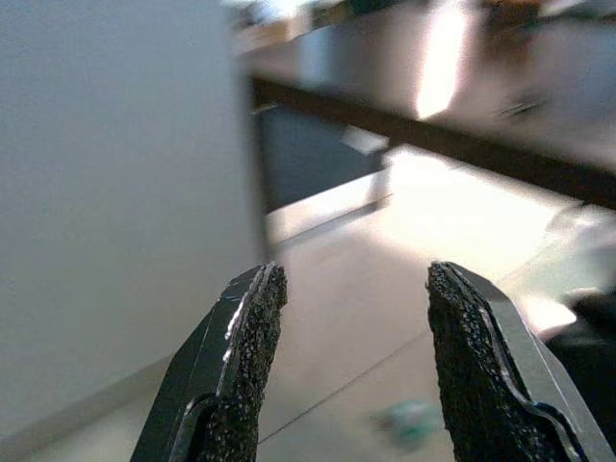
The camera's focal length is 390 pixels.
the spot at (442, 340) depth from viewpoint (cm): 9.5
the spot at (260, 379) depth from viewpoint (cm): 8.7
the spot at (226, 394) depth (cm): 6.9
closer one (the spot at (346, 435), the spot at (265, 351)): spot at (265, 351)
depth at the spot at (99, 388) (cm): 92.1
the spot at (99, 388) ↔ the spot at (260, 379) distance (cm): 101.2
camera-to-spot at (336, 427) distance (cm): 86.9
